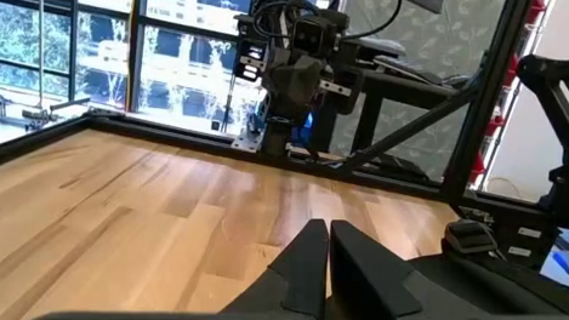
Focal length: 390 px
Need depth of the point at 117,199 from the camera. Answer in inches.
The camera is 20.9 in from the point at 117,199.
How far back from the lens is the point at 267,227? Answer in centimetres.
Approximately 53.0 cm.
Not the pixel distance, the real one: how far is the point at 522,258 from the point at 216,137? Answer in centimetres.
About 69.9 cm apart.
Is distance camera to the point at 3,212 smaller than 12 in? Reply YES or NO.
NO
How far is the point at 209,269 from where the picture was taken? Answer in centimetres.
It's roughly 41.4 cm from the lens.
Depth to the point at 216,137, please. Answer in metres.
About 0.824 m.
